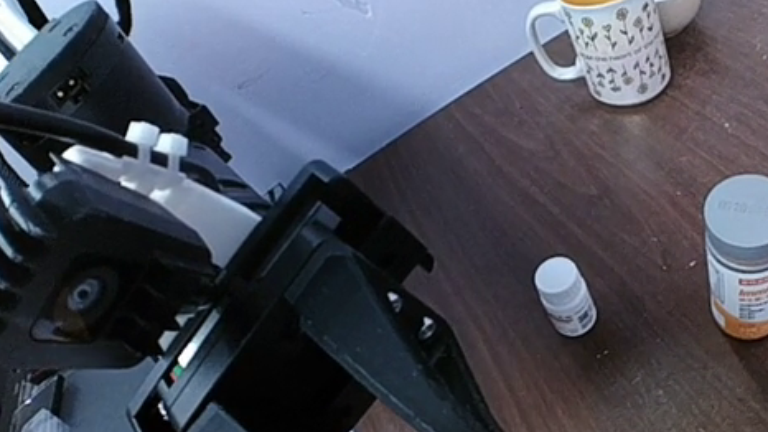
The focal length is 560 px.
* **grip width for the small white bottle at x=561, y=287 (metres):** 0.03
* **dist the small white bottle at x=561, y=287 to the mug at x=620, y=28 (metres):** 0.25
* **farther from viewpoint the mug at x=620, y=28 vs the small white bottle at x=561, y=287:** mug
